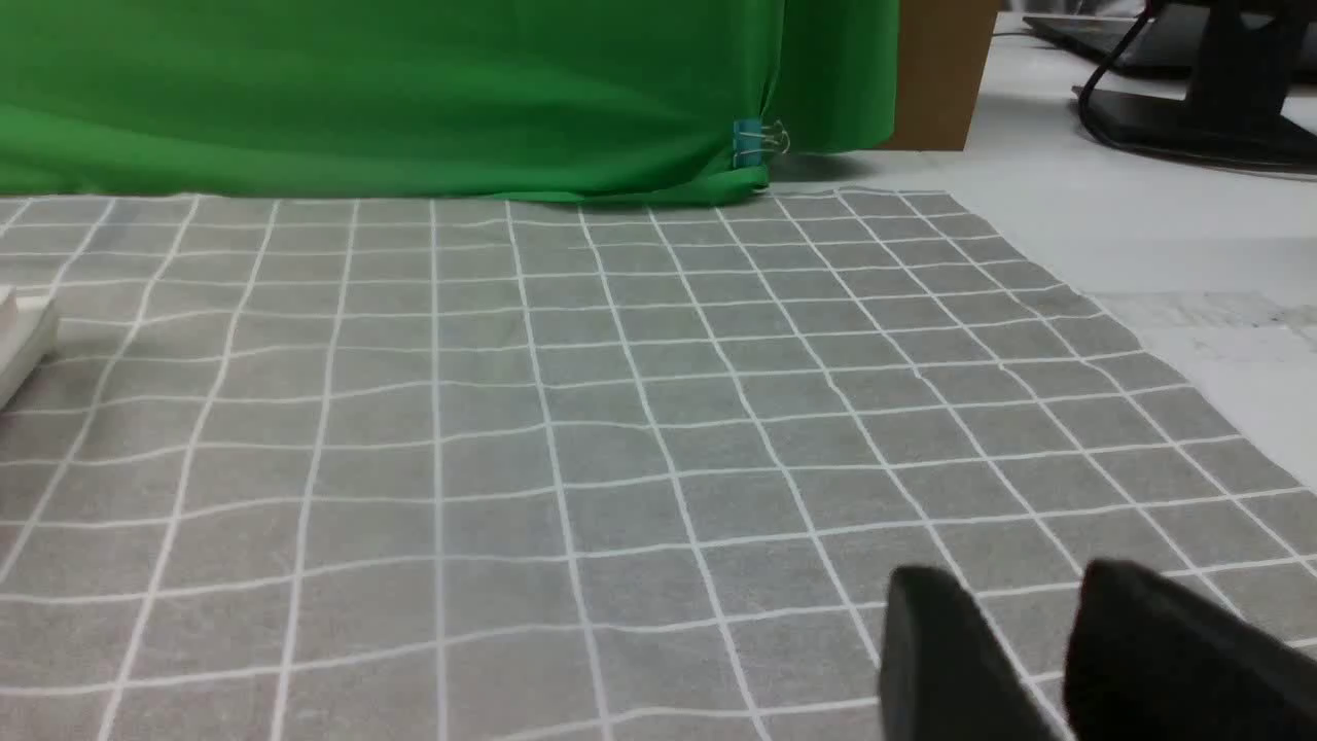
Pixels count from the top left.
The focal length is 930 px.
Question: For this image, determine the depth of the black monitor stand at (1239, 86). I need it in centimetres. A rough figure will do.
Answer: It's roughly 76 centimeters from the lens.

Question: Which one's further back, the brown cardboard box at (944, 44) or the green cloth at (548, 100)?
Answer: I think the brown cardboard box.

